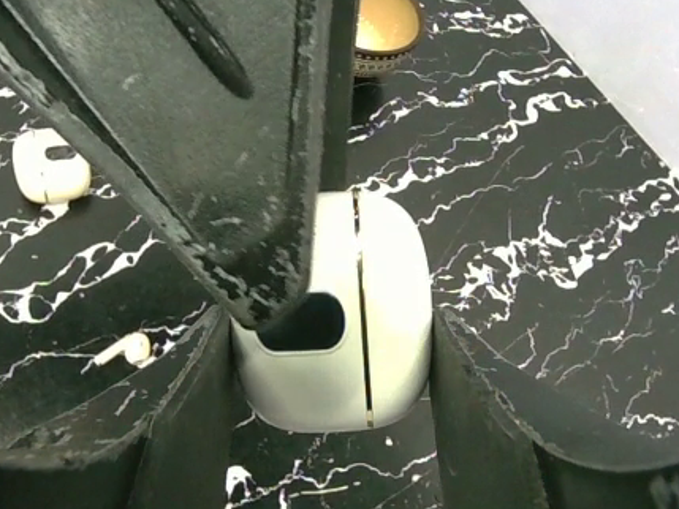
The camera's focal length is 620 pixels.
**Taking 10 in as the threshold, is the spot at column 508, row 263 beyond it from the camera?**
yes

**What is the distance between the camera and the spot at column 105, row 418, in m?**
0.085 m or so.

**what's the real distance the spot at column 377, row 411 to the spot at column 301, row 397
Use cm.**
Approximately 1.6 cm.

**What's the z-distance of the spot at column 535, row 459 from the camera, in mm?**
The depth is 65 mm.

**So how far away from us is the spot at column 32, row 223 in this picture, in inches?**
15.7 in.

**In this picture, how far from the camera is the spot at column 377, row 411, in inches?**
Approximately 5.2 in.

